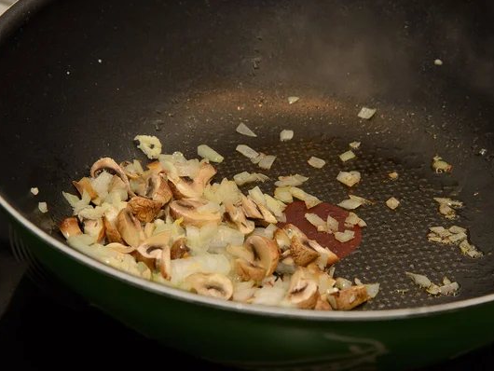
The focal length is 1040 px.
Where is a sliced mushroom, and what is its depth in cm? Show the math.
Pixel: (193, 212)
Opposite edges: (170, 206), (220, 219)
Size in the image = sqrt((220 - 170)**2 + (219 - 206)**2) = 52 px
Actual size ~ 3.0 cm
Distance = focal length * actual size / size in the image = 1040 * 3.0 / 52 = 60.0 cm
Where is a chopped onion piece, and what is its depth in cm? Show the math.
Pixel: (249, 178)
Opposite edges: (234, 178), (268, 177)
Size in the image = sqrt((268 - 234)**2 + (178 - 177)**2) = 34 px
Actual size ~ 2.1 cm
Distance = focal length * actual size / size in the image = 1040 * 2.1 / 34 = 64.2 cm
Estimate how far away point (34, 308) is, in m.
0.551
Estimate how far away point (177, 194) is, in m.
0.605
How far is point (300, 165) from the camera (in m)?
0.657
